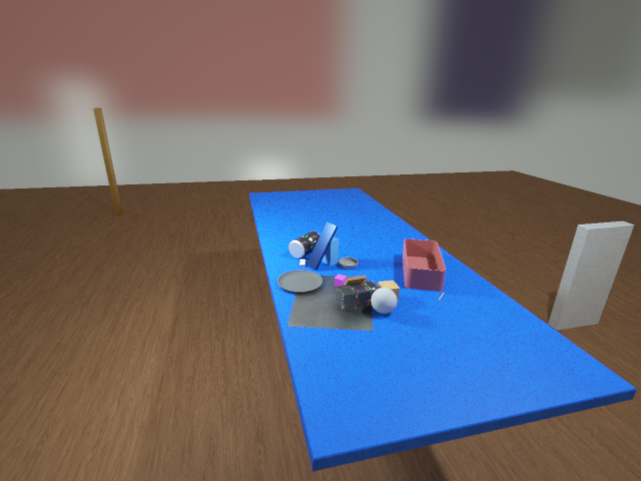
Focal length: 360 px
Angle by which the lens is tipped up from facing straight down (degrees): 68
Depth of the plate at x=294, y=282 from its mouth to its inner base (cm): 0.8
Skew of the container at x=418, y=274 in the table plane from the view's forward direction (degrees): 10
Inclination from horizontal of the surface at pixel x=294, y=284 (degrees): 0
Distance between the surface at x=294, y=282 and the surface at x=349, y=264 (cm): 21.6
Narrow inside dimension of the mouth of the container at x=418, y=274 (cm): 10.7
